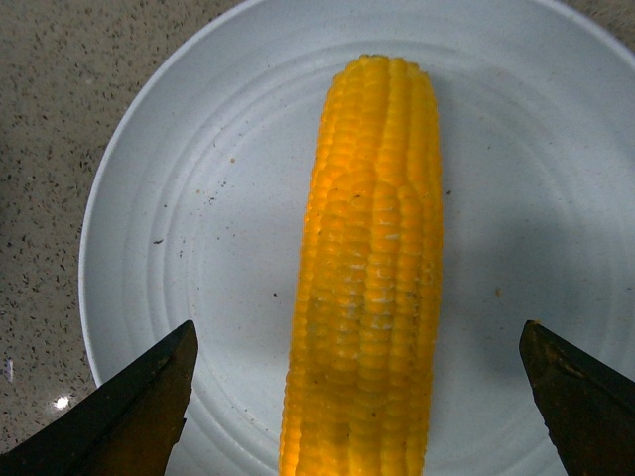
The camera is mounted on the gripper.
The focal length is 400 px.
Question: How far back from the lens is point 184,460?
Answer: The depth is 15.9 cm.

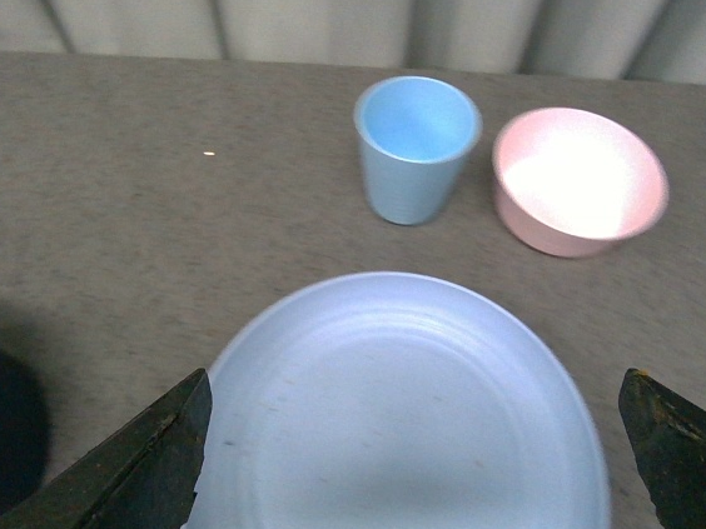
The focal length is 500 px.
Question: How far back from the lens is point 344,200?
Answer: The depth is 38.1 cm.

